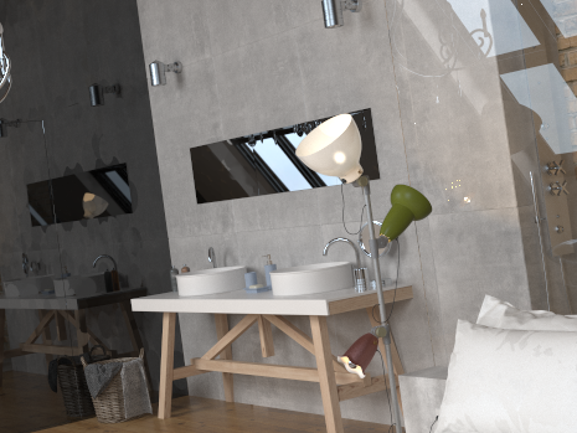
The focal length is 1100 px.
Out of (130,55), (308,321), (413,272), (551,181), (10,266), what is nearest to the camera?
(551,181)

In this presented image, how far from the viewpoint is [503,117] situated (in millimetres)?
4286

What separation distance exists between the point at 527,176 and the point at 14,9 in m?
4.12

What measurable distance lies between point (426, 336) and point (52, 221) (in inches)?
108

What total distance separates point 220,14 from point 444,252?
9.30 feet

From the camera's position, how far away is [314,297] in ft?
18.4

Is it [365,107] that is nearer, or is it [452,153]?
[452,153]

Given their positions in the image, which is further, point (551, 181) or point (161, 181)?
point (161, 181)

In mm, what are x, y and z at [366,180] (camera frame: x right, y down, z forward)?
(305, -143, 4382)

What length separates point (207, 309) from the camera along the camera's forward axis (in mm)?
6281

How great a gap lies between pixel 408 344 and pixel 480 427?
2140 mm

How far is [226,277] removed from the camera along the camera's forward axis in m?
6.61

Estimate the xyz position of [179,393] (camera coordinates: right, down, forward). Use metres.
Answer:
(-0.76, 1.23, 7.65)

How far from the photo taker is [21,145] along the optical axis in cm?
706

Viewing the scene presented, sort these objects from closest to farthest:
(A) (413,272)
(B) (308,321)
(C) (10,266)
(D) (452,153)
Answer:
(D) (452,153)
(A) (413,272)
(B) (308,321)
(C) (10,266)

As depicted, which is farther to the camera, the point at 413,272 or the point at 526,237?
the point at 413,272

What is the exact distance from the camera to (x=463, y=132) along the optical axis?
446 centimetres

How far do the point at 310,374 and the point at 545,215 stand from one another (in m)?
2.22

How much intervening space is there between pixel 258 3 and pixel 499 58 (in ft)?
8.30

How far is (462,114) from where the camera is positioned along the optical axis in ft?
14.6

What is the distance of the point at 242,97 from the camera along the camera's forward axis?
6747 millimetres

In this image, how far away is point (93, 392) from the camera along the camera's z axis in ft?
22.7

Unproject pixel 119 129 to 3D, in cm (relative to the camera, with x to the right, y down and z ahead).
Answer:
(-116, -60, 750)
